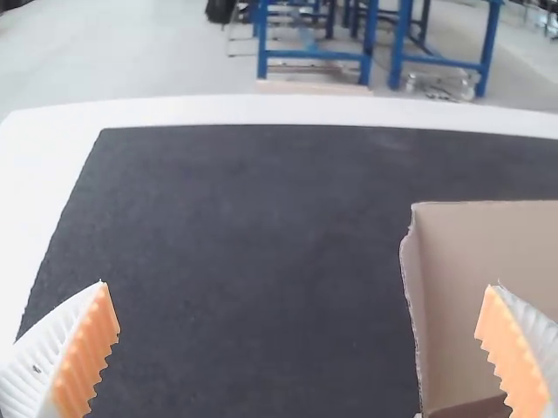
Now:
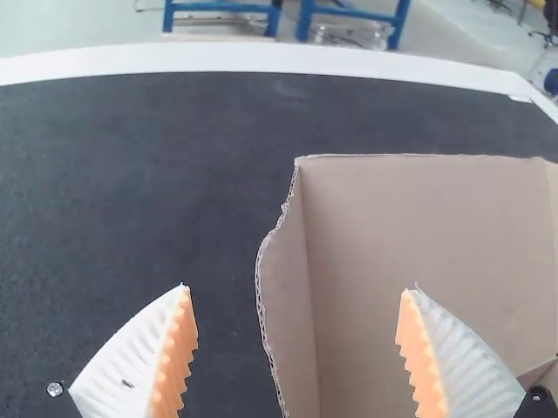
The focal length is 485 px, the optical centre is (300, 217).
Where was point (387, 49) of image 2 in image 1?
[475, 97]
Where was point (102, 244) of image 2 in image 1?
[238, 275]
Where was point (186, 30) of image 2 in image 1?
[280, 78]
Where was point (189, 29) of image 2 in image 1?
[283, 76]
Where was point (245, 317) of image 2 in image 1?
[363, 336]
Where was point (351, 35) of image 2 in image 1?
[440, 83]
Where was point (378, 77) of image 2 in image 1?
[470, 131]
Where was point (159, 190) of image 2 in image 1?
[287, 231]
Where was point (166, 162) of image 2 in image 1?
[290, 207]
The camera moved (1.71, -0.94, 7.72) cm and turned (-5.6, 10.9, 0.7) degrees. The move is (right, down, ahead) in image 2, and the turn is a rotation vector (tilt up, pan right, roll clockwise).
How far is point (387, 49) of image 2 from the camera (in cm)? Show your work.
Same point in image 1: (475, 97)
Lens distortion: too large to triangulate
Estimated depth ≈ 296.4 cm
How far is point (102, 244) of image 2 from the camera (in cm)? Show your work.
Same point in image 1: (238, 275)
Lens distortion: too large to triangulate
Estimated depth ≈ 36.6 cm
